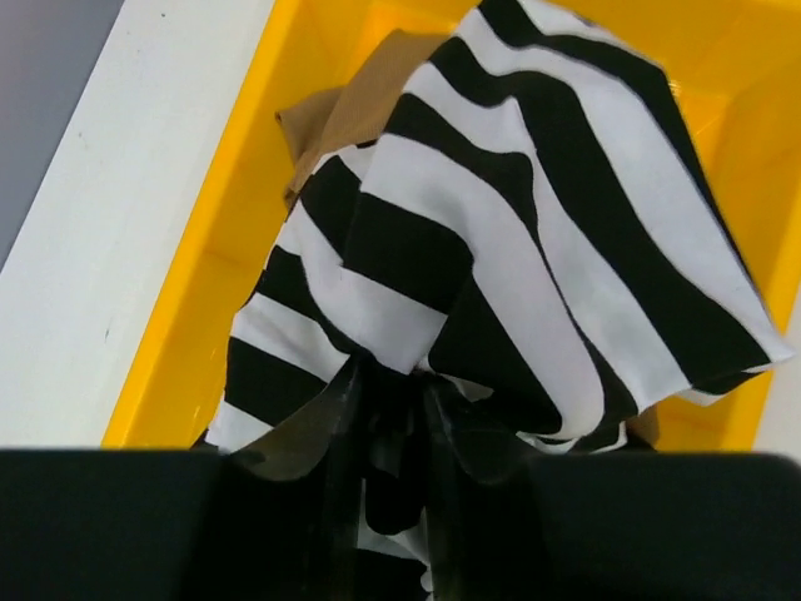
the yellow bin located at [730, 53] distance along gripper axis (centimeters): 15.4
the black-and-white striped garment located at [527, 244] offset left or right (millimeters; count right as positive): 31
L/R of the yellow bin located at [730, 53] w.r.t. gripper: right
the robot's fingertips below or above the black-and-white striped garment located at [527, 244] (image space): below
